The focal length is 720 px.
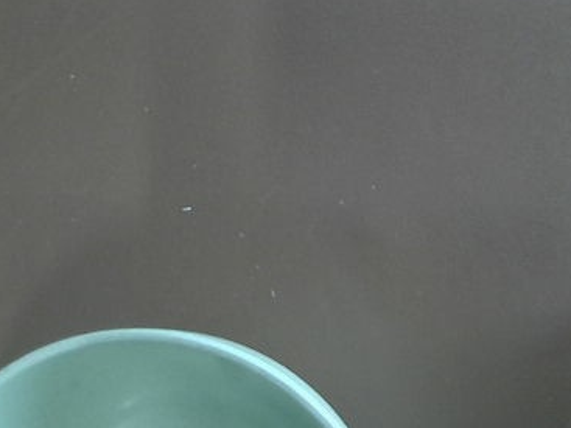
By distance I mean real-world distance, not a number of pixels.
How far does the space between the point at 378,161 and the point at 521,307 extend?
0.065 meters

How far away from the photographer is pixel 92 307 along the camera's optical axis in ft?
0.819

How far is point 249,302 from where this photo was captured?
0.241 metres

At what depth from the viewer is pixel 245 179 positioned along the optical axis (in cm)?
24.0

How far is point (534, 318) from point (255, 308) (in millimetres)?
90

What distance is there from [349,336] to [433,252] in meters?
0.039

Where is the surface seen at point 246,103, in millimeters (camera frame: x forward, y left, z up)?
(239, 13, 37)

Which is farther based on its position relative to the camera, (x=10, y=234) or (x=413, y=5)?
(x=10, y=234)

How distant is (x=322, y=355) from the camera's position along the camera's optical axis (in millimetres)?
237

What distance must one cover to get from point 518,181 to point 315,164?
66 millimetres

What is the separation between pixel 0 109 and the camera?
253 mm

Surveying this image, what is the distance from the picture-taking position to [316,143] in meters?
0.235

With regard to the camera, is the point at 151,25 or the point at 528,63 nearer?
the point at 528,63

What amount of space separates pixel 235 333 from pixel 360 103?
8.6 cm

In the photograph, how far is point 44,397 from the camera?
215mm

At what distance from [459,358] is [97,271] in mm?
124

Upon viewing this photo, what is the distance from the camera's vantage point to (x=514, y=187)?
0.738 feet

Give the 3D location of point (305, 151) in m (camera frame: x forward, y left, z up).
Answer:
(0.236, -0.007, 0.020)

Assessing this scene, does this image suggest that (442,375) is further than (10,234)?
No

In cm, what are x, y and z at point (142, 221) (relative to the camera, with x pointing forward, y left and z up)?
(24.6, 4.8, -0.3)

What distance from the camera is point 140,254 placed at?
0.246 meters
